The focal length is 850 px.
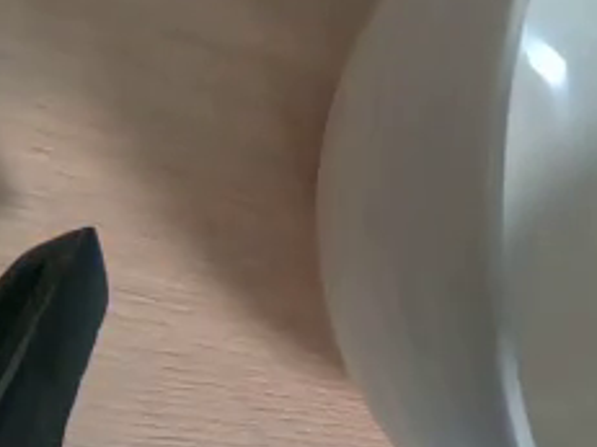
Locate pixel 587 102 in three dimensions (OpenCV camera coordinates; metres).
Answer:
(0.069, -0.029, 0.199)

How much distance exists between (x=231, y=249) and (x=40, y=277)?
0.053 meters

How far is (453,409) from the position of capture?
111 mm

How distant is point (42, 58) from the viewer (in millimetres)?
137

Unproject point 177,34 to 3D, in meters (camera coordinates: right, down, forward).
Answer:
(-0.021, -0.032, 0.151)

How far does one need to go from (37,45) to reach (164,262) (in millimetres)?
41

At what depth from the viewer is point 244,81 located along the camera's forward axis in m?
0.160

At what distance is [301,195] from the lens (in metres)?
0.170

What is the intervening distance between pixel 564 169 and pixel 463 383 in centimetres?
10.8

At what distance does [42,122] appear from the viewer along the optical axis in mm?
137

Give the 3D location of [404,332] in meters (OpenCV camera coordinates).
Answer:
(0.015, 0.016, 0.119)

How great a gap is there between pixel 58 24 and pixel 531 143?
0.110 meters

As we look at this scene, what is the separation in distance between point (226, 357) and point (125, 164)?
41 millimetres

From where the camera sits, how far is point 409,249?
115mm

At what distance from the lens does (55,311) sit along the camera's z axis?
0.356 feet

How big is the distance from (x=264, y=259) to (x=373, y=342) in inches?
1.64

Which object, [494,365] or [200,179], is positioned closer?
[494,365]

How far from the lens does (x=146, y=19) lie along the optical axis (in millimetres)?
147

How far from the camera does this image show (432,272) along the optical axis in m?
0.110

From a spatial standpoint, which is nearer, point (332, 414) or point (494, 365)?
point (494, 365)
